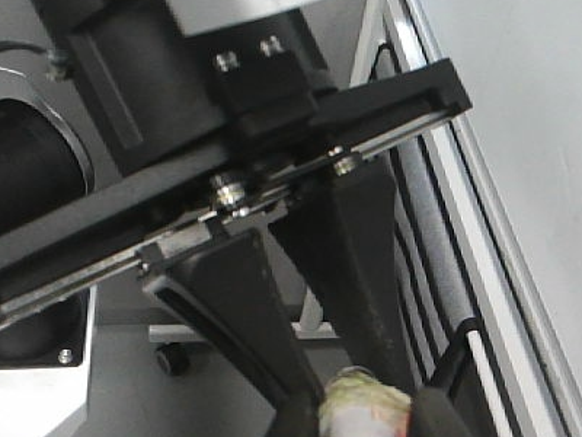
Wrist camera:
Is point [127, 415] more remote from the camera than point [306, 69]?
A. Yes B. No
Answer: A
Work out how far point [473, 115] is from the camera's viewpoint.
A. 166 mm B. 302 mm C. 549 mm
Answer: C
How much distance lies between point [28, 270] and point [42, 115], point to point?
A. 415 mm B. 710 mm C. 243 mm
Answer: C
